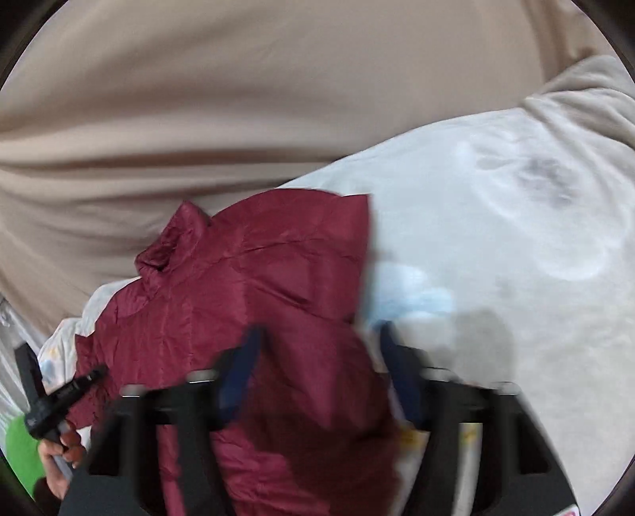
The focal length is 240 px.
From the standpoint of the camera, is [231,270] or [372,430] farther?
[231,270]

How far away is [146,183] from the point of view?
250 mm

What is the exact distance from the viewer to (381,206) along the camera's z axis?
0.617 ft

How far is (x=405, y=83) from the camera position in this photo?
204 millimetres

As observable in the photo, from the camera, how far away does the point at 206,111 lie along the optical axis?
20.2 cm

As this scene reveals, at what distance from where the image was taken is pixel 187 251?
0.877ft

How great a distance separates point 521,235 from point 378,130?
20.5 centimetres

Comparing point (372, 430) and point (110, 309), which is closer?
point (372, 430)

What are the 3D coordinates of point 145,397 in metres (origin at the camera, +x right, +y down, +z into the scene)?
(-0.061, 0.046, 0.062)

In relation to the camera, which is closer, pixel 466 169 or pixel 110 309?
pixel 466 169

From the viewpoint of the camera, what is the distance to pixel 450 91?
0.679 ft

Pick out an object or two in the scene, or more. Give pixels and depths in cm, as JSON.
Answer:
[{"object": "white printed quilt", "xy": [516, 246], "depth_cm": 11.6}]

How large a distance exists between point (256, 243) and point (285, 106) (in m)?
0.157

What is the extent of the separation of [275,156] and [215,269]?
16.0 cm

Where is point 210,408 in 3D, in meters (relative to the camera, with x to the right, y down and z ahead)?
(-0.037, 0.049, 0.069)

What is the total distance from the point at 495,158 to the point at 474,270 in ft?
0.365

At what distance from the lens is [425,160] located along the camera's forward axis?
19.1 cm

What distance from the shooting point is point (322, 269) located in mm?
146
